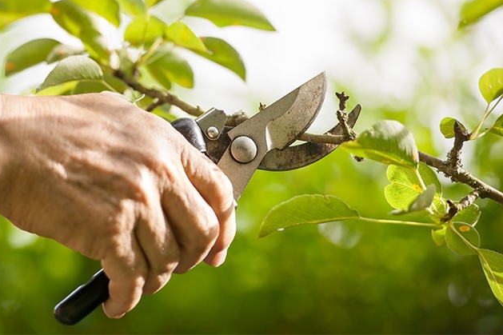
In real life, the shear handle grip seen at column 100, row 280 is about 5.3 inches long.
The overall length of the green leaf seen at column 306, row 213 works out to 2.1 inches.
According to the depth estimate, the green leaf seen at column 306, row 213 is 23.1 inches from the camera.
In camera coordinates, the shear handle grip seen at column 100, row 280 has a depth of 23.2 inches.
